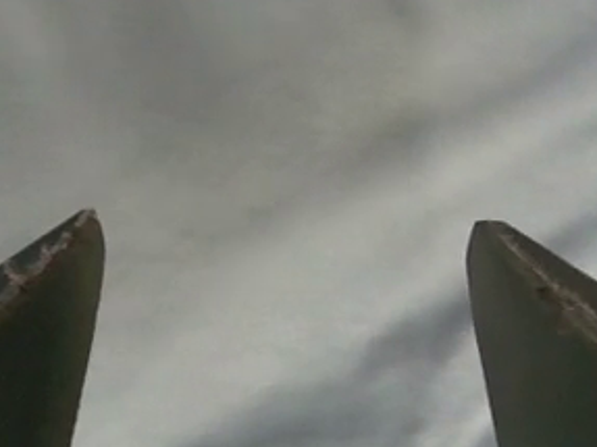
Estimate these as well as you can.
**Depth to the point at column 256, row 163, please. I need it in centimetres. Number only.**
20.7

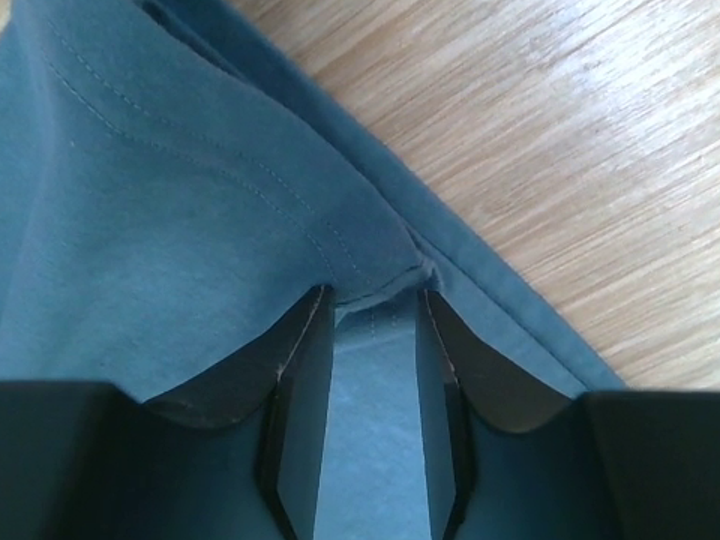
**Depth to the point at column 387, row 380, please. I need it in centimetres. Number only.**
18.4

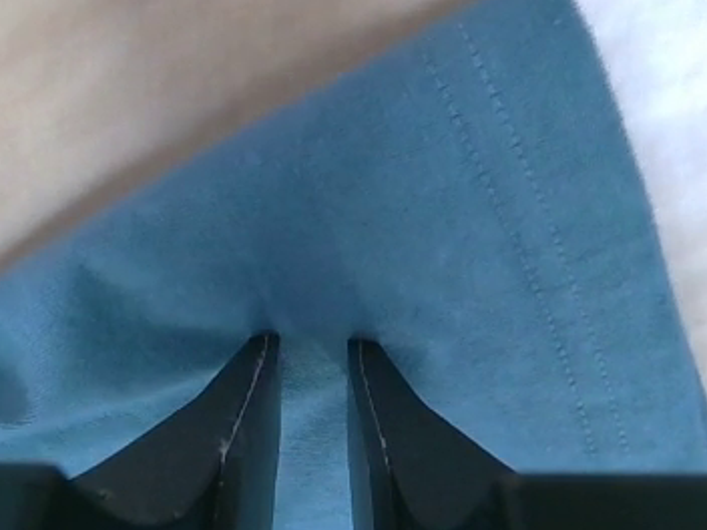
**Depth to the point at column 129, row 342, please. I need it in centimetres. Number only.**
14.8

